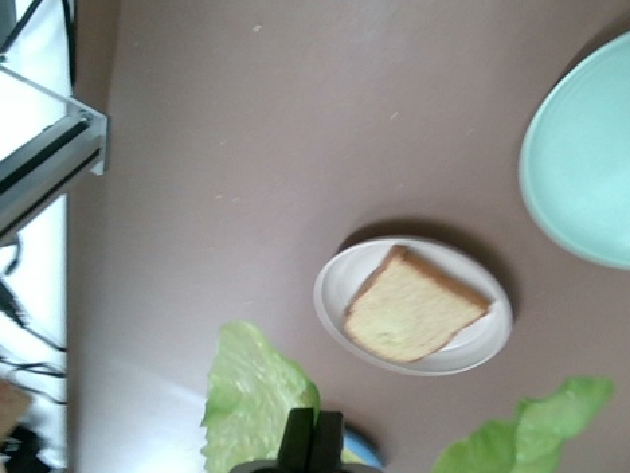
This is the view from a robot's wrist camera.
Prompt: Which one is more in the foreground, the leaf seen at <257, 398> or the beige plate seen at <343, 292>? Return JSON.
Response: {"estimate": "leaf"}

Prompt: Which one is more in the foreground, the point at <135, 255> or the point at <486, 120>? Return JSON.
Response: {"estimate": "point at <486, 120>"}

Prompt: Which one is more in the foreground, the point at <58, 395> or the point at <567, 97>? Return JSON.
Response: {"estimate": "point at <567, 97>"}

